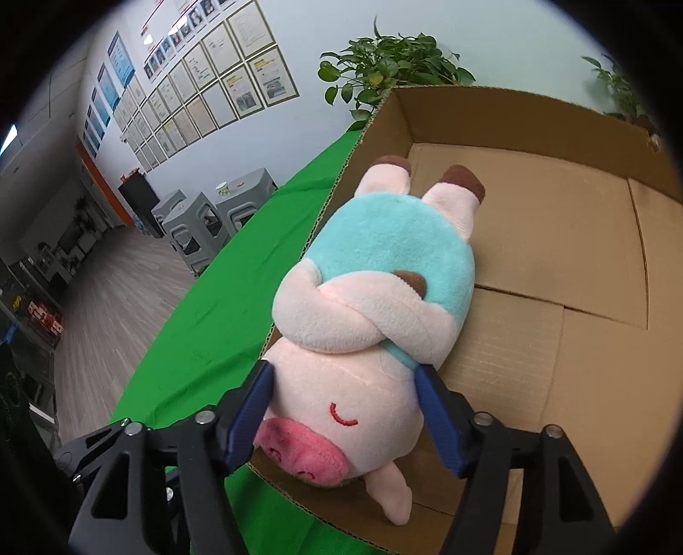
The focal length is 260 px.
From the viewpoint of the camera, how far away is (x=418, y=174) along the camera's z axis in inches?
9.12

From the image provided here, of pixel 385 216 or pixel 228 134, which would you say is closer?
pixel 385 216

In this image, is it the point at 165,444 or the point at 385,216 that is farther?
the point at 385,216

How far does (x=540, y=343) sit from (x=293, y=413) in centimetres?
15.8

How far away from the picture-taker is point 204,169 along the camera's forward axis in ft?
5.306

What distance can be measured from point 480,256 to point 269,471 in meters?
0.204

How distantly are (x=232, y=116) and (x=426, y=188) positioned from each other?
1.505 meters

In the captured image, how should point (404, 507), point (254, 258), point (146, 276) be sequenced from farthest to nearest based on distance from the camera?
point (146, 276)
point (254, 258)
point (404, 507)

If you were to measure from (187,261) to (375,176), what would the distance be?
1.813 m

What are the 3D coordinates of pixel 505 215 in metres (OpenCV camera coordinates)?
(0.132, -0.064, 0.181)

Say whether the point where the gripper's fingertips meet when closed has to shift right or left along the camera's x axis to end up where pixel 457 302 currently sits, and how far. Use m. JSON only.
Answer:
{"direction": "right", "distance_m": 0.050}

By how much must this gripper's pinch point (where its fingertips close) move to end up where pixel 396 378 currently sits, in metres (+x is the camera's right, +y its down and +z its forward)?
(0.019, -0.002, -0.027)

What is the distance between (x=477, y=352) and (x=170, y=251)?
268.9 cm

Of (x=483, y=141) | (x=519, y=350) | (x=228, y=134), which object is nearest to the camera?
(x=519, y=350)

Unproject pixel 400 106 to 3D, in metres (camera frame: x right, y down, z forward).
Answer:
(0.055, -0.191, 0.213)

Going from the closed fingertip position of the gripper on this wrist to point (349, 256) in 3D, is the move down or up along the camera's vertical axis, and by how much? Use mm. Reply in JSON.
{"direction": "up", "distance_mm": 53}

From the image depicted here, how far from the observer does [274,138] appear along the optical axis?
1.201m

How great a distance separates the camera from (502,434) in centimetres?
6.2

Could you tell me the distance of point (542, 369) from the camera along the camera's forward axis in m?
0.132

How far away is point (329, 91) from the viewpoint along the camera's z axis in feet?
2.131

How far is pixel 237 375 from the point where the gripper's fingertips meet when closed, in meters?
0.167

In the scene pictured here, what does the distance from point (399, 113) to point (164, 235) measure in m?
3.197

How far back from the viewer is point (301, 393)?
0.099m

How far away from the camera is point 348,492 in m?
0.121

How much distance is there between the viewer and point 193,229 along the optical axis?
4.582 ft

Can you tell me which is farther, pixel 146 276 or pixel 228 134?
pixel 146 276

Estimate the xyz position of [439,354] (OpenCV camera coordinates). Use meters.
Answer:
(0.042, 0.027, 0.110)
